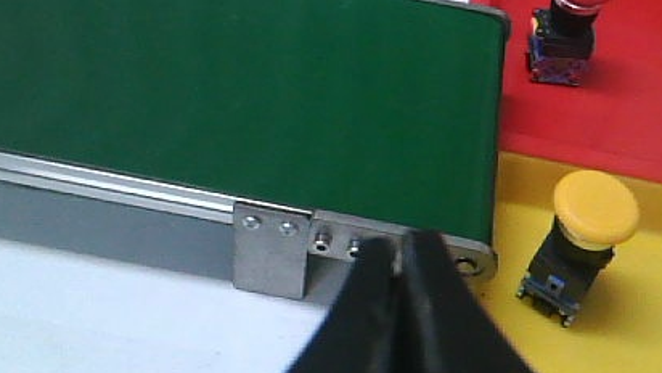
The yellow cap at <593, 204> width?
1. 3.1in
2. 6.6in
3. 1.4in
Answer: 3
